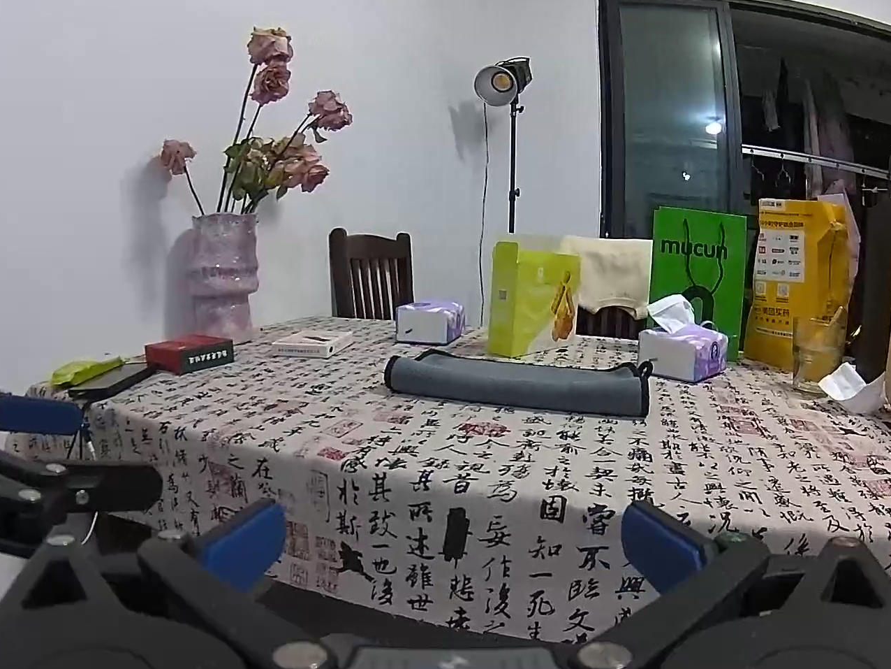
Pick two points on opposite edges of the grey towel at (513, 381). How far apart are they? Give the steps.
Actual size ≈ 29.0 cm
Edges: (384, 374), (647, 390)
Size in pixels = √((647 − 384)² + (390 − 374)²) = 263 px
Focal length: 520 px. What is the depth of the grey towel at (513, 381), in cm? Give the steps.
Depth = focal length × actual size ÷ size in pixels = 520 × 29.0 ÷ 263 = 57.3 cm
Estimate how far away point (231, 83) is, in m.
0.888
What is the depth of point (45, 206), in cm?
57.2
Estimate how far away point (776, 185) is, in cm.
261.9
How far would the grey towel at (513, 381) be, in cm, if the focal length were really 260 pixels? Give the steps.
Depth = focal length × actual size ÷ size in pixels = 260 × 29.0 ÷ 263 = 28.7 cm
